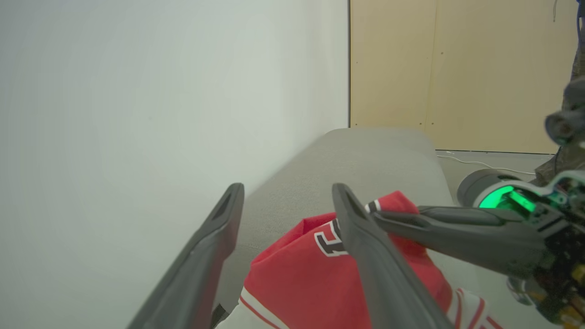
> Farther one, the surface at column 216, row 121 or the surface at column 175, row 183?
The surface at column 216, row 121
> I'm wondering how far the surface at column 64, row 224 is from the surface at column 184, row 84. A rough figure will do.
~0.34 meters
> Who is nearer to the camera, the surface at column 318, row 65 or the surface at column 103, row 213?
The surface at column 103, row 213
